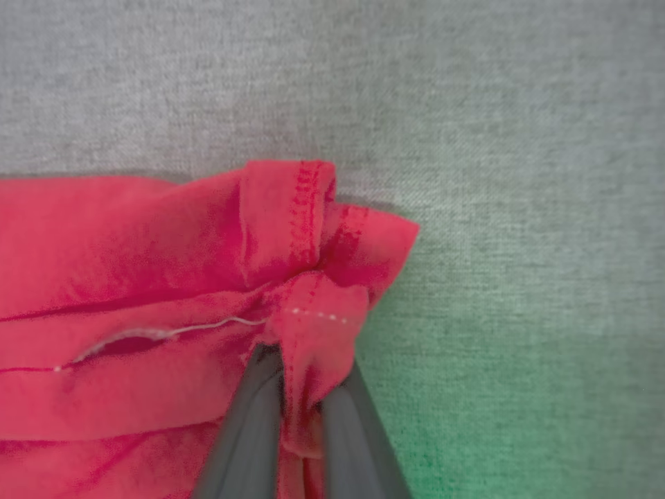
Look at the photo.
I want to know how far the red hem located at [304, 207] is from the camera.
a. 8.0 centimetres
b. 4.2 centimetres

a

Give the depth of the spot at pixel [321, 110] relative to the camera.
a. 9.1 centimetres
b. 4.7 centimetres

a

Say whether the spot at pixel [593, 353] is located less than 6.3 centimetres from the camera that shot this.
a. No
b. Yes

a

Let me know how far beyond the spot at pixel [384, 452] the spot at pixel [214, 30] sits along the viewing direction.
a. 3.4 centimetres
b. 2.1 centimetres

a

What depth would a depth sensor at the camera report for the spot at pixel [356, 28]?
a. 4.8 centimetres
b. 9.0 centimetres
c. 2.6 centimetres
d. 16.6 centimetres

b

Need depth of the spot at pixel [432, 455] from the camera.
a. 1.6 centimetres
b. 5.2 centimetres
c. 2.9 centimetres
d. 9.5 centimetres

d

